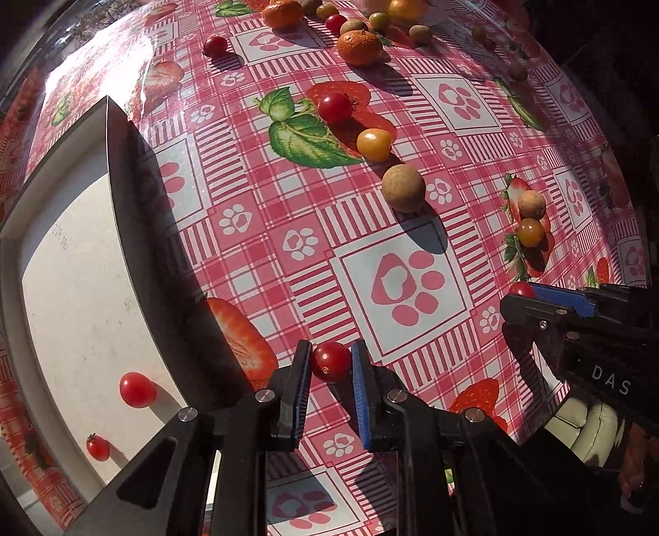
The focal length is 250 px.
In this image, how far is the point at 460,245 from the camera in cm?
15.1

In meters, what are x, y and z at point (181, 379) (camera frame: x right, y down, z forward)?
(-0.072, 0.047, 0.100)

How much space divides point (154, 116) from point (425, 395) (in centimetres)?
28.4

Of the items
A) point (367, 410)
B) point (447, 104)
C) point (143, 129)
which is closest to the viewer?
point (367, 410)

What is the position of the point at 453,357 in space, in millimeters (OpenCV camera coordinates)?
(79, 49, 147)

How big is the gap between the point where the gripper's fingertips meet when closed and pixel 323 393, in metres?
0.03

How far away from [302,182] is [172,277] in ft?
0.32

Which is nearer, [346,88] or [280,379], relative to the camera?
[280,379]

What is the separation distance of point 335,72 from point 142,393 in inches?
10.16

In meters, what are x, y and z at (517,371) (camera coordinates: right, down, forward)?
(0.147, 0.071, 0.153)

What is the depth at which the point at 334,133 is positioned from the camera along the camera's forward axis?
147 mm

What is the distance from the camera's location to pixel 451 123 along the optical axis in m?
0.16

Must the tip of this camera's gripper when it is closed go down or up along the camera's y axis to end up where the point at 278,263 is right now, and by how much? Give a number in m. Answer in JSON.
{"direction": "up", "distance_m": 0.045}

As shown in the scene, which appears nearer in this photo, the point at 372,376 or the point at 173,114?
the point at 372,376

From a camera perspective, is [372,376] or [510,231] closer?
[372,376]

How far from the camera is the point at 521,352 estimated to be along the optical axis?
0.506 feet

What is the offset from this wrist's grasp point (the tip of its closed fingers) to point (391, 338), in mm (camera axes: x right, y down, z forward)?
(34, -2, 12)

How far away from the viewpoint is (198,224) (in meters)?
0.13

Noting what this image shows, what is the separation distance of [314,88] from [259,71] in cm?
5.0

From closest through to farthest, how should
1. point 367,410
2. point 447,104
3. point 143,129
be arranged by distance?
1. point 367,410
2. point 143,129
3. point 447,104

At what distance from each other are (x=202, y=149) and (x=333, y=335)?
0.477 ft

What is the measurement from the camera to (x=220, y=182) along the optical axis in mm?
136

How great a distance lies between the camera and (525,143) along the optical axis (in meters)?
0.17

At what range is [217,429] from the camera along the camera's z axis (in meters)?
0.07

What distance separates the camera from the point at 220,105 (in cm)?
13.9

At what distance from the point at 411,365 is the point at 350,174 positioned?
0.401 ft

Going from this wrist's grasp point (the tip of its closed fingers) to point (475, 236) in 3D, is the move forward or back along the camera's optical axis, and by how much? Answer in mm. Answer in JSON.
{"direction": "forward", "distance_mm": 23}
